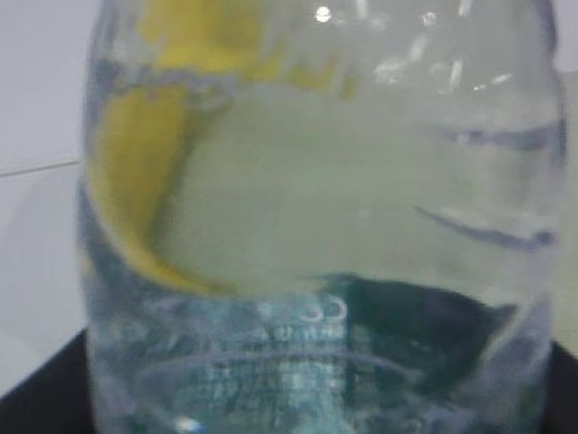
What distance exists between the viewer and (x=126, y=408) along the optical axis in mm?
95

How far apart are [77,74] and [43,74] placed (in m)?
0.017

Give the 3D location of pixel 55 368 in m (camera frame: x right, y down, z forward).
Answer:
(-0.030, 0.019, 0.089)

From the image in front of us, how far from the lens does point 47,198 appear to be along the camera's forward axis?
0.255 m

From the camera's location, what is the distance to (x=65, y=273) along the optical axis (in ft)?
0.723

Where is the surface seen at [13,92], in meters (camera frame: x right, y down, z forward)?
(-0.133, -0.060, 0.325)

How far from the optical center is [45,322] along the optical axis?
0.203m

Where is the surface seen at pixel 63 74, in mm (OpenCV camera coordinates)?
(-116, -73, 345)

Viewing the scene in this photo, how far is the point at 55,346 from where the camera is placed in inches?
7.70

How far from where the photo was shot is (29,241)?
233mm

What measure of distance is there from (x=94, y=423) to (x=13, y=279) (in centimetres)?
15.0

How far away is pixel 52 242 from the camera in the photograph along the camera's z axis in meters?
0.234

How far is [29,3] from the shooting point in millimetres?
433

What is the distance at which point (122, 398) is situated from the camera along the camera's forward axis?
93 mm
